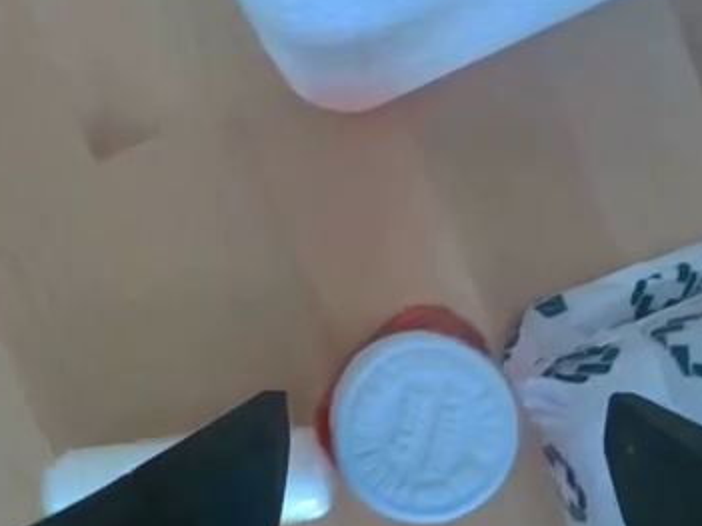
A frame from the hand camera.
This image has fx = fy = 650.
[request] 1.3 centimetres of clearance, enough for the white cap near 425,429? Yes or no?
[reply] No.
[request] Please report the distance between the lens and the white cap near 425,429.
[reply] The camera is 0.104 metres from the white cap near 425,429.
